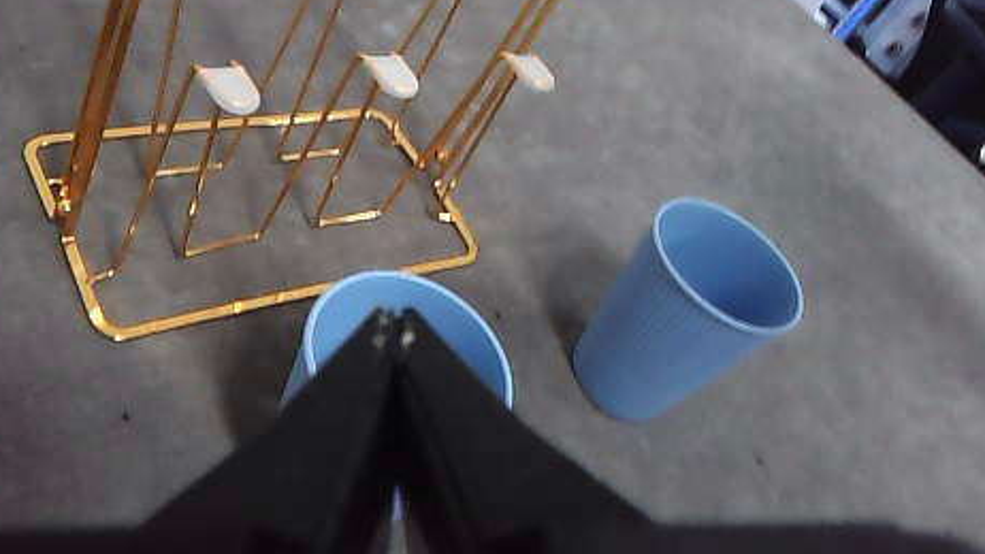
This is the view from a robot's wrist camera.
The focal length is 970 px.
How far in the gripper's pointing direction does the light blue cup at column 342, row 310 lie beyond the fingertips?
228 millimetres
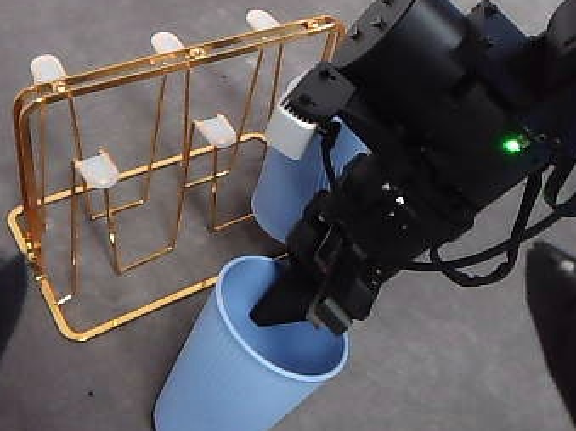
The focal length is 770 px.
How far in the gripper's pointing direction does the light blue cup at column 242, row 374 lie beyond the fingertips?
212 millimetres
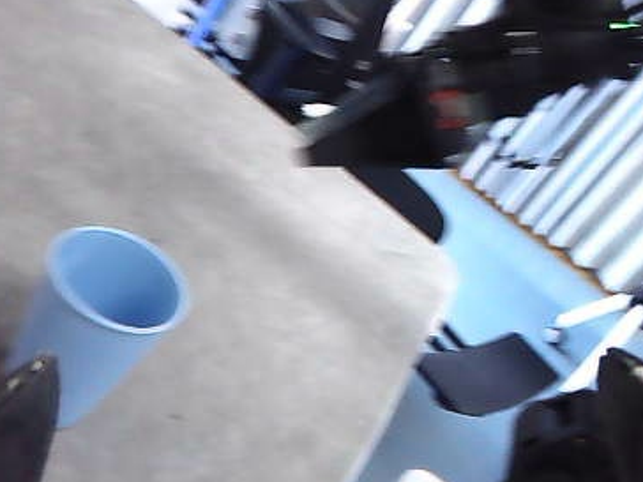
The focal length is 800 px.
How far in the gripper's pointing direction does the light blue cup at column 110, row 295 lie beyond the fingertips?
351 millimetres
